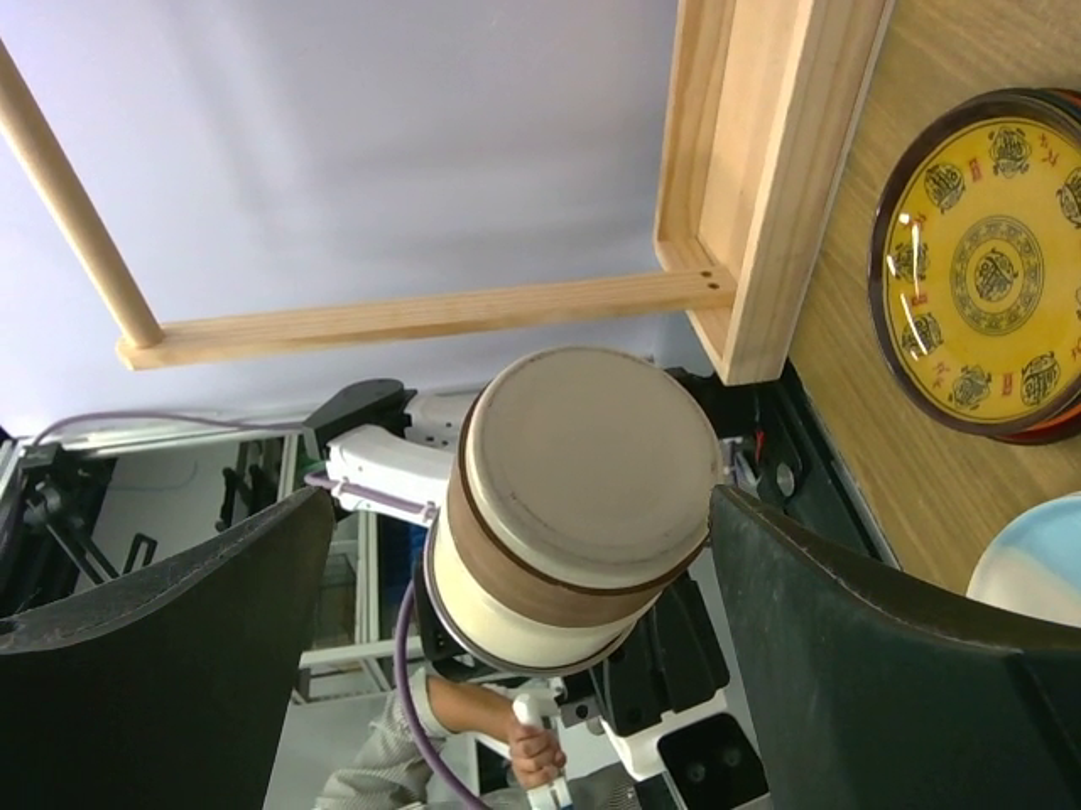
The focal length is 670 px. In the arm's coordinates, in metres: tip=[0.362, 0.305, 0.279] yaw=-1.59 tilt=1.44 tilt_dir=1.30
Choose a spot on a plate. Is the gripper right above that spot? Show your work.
Plate: at (973, 269)
Where the gripper would land: (518, 496)
Offset right in the image ≈ -0.156 m (measured parallel to the ground, though from here the point appears right of the landing spot)
Offset up in the image ≈ -0.030 m (measured parallel to the ground, though from here the point appears above the landing spot)
Image right, in the arm's axes = (cos(yaw), sin(yaw)) = (cos(-1.59), sin(-1.59)) = (-0.019, -1.000)
Image up, in the arm's axes = (-sin(yaw), cos(yaw)) = (1.000, -0.019)
Move = offset right * image right + offset up * image up = -0.156 * (-0.019, -1.000) + (-0.030) * (1.000, -0.019) = (-0.027, 0.157) m
Target = tip + move = (0.362, 0.305) + (-0.027, 0.157) = (0.335, 0.462) m
Distance to move = sqrt((-0.027)^2 + 0.157^2) = 0.159 m
Lined up (within 0.02 m)? 0.159 >= 0.02, so no
